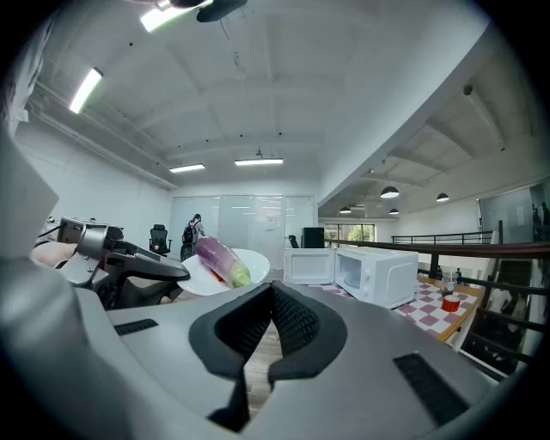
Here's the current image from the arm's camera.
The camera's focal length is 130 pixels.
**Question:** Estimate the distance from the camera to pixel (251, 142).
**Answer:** 11.2 ft

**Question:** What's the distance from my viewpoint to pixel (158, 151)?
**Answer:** 11.5 ft

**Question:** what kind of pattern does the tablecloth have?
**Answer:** a checkered pattern

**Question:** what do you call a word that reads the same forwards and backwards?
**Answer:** a palindrome

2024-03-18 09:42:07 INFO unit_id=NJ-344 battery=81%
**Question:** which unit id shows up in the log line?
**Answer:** the unit id in the log line is NJ-344.

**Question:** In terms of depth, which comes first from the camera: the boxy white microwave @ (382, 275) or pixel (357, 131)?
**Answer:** The boxy white microwave @ (382, 275)

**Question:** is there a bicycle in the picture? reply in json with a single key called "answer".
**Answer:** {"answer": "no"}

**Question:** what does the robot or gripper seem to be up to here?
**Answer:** it seems to be handling a plate with a purple and green vegetable-like item on it, maybe to put it in the microwave.

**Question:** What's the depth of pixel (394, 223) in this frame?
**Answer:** 16.2 ft

